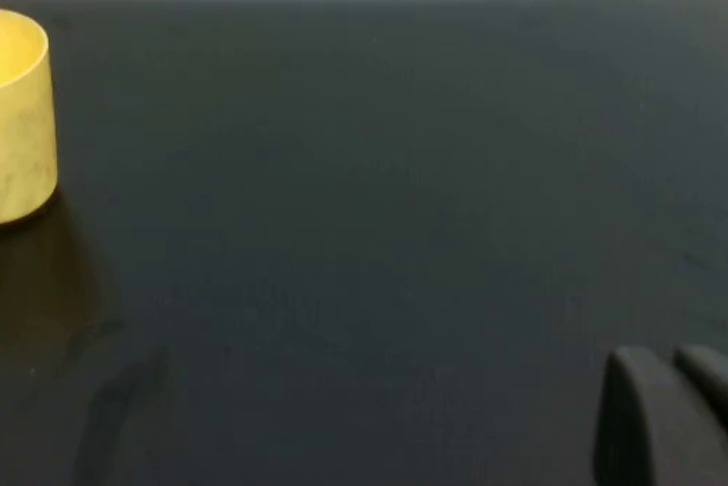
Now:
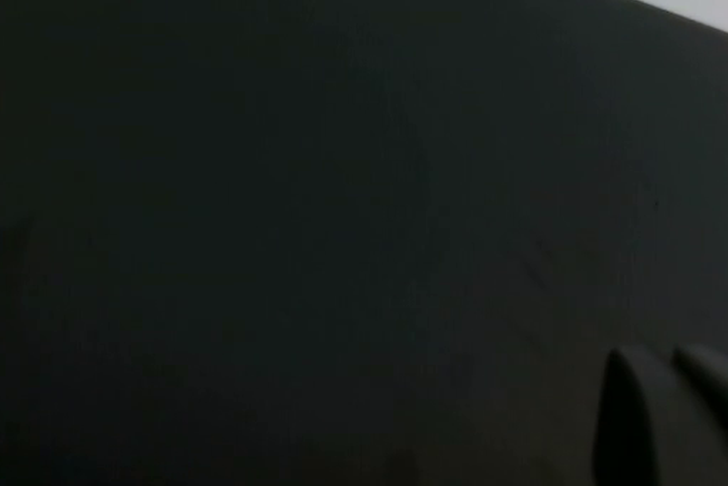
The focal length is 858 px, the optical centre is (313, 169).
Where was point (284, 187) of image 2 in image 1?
[407, 251]
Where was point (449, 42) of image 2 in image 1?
[527, 80]
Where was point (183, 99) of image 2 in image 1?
[282, 200]
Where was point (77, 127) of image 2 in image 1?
[189, 252]
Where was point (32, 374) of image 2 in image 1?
out of view
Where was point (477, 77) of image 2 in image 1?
[568, 102]
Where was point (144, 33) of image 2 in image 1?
[229, 155]
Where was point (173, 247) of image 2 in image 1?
[312, 336]
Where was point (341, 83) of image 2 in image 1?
[432, 145]
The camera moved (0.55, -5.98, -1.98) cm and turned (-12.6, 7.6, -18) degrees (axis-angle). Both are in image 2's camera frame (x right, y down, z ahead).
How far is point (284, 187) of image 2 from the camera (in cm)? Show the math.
Same point in image 1: (407, 251)
Lens distortion: small
With the camera's turn undone = (407, 251) rotated by (12.6, -7.6, 18) degrees = (294, 72)
Disparity in y = 72 - 187 = -115 px
Pixels from centre = 72 - 169 = -97 px
Depth = (focal length * move down - pixels from centre * move ahead) / disparity = (858 * (-5.98) - (-97) * (-1.98)) / (-115) = (-5130.84 - 192.06) / (-115) = -5322.9 / (-115) = 46.3 cm
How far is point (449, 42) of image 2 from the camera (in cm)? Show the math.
Same point in image 1: (527, 80)
Lens distortion: small
With the camera's turn undone = (527, 80) rotated by (12.6, -7.6, 18) degrees = (464, -55)
Disparity in y = -55 - 42 = -97 px
Pixels from centre = -55 - 169 = -224 px
Depth = (focal length * move down - pixels from centre * move ahead) / disparity = (858 * (-5.98) - (-224) * (-1.98)) / (-97) = (-5130.84 - 443.52) / (-97) = -5574.36 / (-97) = 57.5 cm
